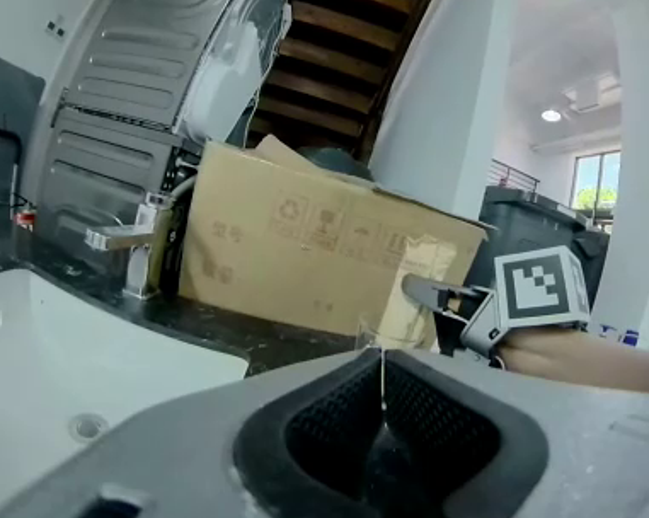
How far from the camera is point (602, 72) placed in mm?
1345

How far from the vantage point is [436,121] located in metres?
0.88

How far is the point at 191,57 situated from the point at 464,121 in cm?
85.1

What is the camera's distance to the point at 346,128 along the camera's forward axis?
6.866ft

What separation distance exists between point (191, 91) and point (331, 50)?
143.0 cm

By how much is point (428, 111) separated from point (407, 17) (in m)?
0.83

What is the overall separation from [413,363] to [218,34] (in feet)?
3.12

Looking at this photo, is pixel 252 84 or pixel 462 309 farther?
pixel 252 84

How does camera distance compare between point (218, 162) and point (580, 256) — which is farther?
point (580, 256)

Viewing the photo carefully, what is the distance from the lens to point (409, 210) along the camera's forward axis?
0.40 meters

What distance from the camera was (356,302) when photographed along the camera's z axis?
456 millimetres

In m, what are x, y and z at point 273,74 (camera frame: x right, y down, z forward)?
(-0.475, -1.458, 1.789)

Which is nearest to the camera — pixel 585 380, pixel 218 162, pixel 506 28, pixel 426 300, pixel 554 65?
pixel 585 380

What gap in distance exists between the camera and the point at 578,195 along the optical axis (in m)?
2.85

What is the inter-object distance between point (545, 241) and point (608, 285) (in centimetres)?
38.8

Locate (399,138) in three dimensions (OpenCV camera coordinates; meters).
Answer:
(0.441, -0.737, 1.417)

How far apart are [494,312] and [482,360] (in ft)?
0.17

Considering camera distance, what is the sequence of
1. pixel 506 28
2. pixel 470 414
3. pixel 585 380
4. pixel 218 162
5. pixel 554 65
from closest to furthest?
pixel 470 414 < pixel 585 380 < pixel 218 162 < pixel 506 28 < pixel 554 65

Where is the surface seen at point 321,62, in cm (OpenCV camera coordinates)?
(-8.5, -141.0, 156.6)

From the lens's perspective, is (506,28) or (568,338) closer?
(568,338)

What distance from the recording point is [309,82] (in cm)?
180.2

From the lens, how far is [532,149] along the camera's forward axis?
9.856 ft

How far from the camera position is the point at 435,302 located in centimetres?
26.0
